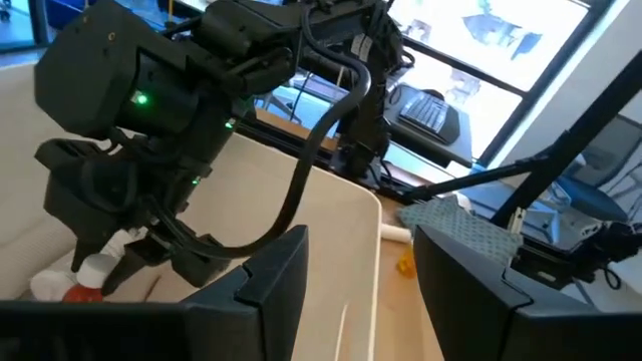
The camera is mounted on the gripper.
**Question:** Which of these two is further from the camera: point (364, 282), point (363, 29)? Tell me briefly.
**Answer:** Point (363, 29) is further.

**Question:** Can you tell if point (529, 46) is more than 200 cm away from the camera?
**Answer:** yes

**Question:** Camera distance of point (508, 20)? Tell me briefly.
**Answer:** Somewhere near 291.2 cm.

